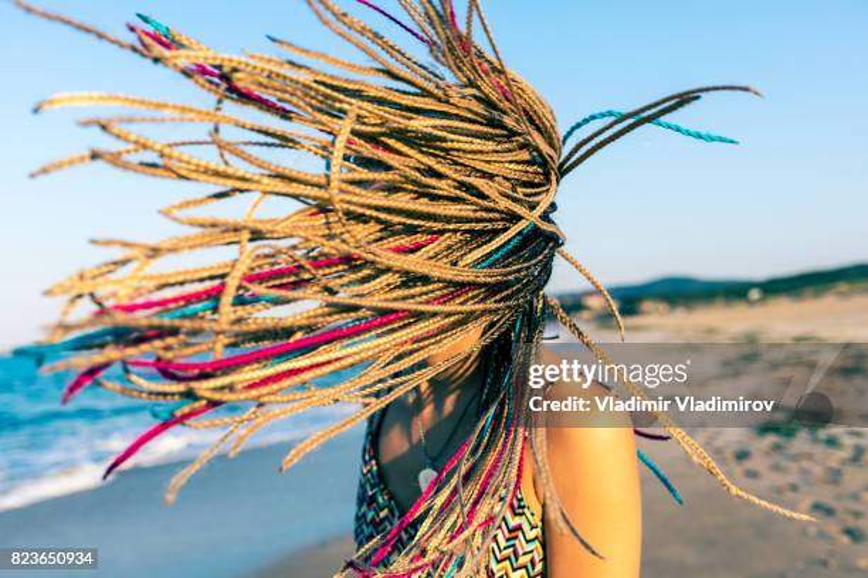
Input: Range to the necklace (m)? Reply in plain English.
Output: The distance between the lens and the necklace is 1.36 metres.
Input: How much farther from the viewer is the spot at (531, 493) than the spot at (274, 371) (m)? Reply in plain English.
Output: The depth of the spot at (531, 493) exceeds that of the spot at (274, 371) by 0.25 metres.
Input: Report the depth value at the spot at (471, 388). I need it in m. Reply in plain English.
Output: The camera sees the spot at (471, 388) at a depth of 1.34 metres.
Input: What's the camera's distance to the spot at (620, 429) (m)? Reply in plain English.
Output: The estimated depth of the spot at (620, 429) from the camera is 1.20 metres.
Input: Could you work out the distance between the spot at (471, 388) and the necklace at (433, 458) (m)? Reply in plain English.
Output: The necklace at (433, 458) lies at a distance from the spot at (471, 388) of about 0.10 metres.
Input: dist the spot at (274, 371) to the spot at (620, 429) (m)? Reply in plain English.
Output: The vector from the spot at (274, 371) to the spot at (620, 429) has a length of 0.41 metres.
